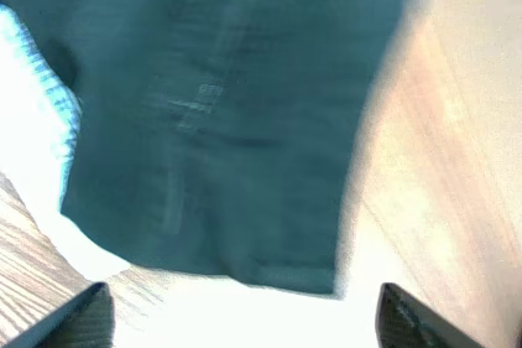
From the fingertips, the distance to the black garment at (229, 133) comes to 10 centimeters.
